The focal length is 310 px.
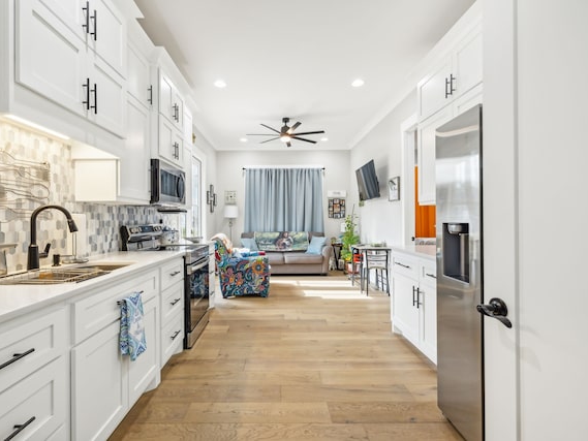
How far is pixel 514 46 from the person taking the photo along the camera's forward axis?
994 mm

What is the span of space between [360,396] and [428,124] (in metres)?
2.28

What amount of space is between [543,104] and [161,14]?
2836 millimetres

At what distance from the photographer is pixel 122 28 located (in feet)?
6.76

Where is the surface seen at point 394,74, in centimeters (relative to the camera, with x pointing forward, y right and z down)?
(386, 120, -176)

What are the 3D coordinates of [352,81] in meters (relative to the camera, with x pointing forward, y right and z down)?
(3.99, 0.73, -1.75)

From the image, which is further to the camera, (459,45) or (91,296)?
(459,45)

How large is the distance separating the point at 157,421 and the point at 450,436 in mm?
1637

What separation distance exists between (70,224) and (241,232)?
19.4 ft

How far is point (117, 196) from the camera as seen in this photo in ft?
6.97

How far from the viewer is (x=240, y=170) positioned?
7.51m

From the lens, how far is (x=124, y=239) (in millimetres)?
2770

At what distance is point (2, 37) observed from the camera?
1.16 metres

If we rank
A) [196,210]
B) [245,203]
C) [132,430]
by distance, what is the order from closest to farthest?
1. [132,430]
2. [196,210]
3. [245,203]

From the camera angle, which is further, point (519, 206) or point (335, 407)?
point (335, 407)

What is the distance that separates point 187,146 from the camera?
366cm

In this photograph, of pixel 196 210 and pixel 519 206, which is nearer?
pixel 519 206

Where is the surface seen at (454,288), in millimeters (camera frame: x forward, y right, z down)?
(1743, 862, 369)

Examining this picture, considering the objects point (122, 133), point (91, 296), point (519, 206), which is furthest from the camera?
point (122, 133)

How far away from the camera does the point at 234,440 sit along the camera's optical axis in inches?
65.5

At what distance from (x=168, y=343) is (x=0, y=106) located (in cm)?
182

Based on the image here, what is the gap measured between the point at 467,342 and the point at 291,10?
2.69 meters

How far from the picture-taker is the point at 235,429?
5.74ft
